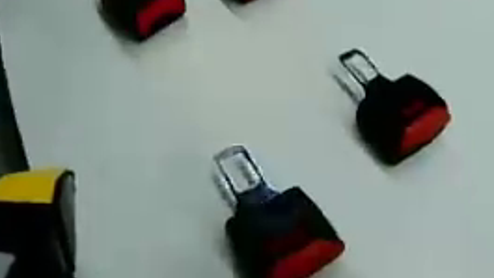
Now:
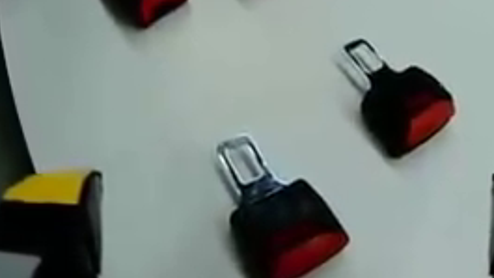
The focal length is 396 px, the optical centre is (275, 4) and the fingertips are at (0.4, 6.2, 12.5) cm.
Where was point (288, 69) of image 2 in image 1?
[283, 80]
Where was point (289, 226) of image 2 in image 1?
[285, 234]
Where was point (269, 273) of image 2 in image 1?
out of view
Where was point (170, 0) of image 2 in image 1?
[167, 15]
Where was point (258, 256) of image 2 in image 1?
[253, 263]
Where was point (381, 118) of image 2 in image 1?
[375, 126]
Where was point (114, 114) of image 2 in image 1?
[111, 126]
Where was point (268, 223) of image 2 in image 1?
[263, 230]
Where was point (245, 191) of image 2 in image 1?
[240, 199]
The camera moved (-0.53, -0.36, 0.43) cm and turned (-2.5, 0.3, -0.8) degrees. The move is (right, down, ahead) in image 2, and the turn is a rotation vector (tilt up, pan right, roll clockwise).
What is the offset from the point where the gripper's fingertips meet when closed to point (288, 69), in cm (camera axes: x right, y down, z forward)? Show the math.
In image 1: (283, 80)
Lens distortion: small
Without the rotation = (283, 80) rotated by (2.5, -0.3, 0.8) degrees = (280, 62)
Disparity in x = 280 - 288 = -8 px, too small to triangulate
Depth by eye ≈ 27.1 cm
Right of the camera = (x - centre x) * depth / focal length = (288 - 275) * 27.1 / 396 = 0.9 cm
Down from the camera = (y - centre y) * depth / focal length = (69 - 4) * 27.1 / 396 = 4.4 cm
From the fingertips = (right, down, depth) - fingertips = (0.9, 4.4, 27.1) - (0.4, 6.2, 12.5) = (0.5, -1.8, 14.6) cm
Between the fingers? no
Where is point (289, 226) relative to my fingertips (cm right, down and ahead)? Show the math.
In image 1: (285, 234)
Lens distortion: too large to triangulate
Depth by eye ≈ 17.2 cm
Right of the camera ≈ 0.7 cm
Down from the camera ≈ 10.9 cm
From the fingertips = (right, down, depth) - fingertips = (0.7, 10.9, 17.2) - (0.4, 6.2, 12.5) = (0.3, 4.7, 4.7) cm
Between the fingers? no
